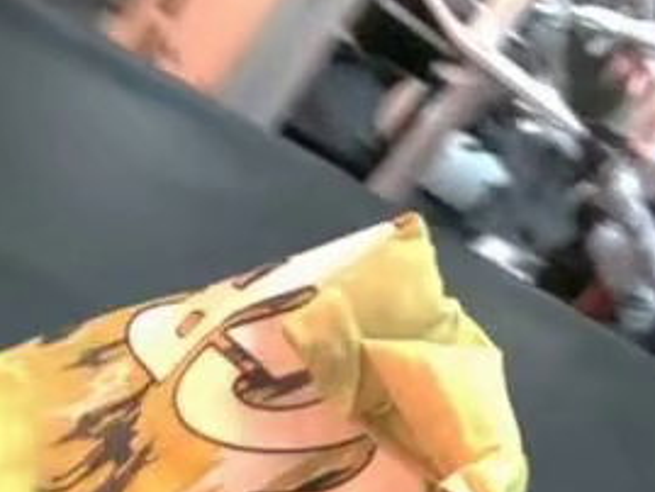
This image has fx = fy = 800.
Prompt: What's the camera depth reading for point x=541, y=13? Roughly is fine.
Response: Close to 9 feet.

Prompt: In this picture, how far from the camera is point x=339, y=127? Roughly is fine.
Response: About 10 feet from the camera.

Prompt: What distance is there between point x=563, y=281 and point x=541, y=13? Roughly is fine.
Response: Approximately 3 feet.

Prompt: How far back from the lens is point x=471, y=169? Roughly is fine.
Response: I'd say 10 feet.

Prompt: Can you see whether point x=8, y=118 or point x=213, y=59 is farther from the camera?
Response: Farther: point x=213, y=59

